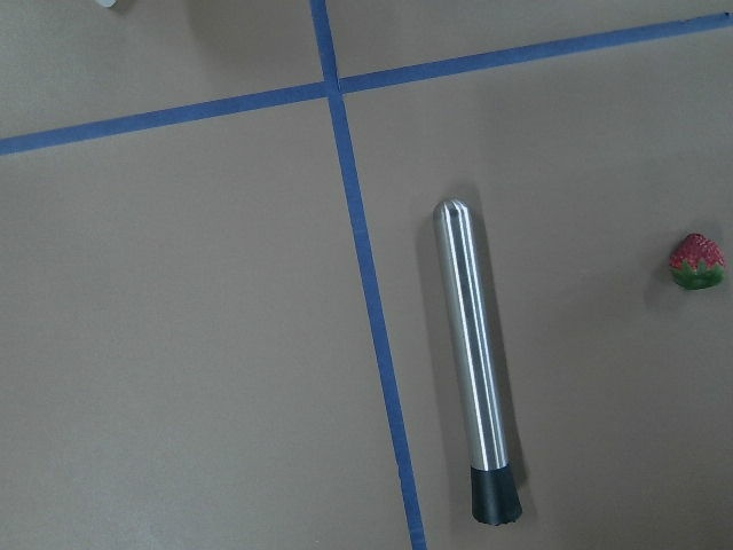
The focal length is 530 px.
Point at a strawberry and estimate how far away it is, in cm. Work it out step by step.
Location: (695, 260)
Opposite edges: (688, 235), (704, 288)
Apparent size = sqrt((704 - 688)^2 + (288 - 235)^2) = 55 px
Actual size ≈ 3.6 cm
Depth = focal length * actual size / apparent size = 530 * 3.6 / 55 = 34.7 cm
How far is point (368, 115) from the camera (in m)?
0.342
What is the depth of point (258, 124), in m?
0.340
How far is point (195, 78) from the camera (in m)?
0.336
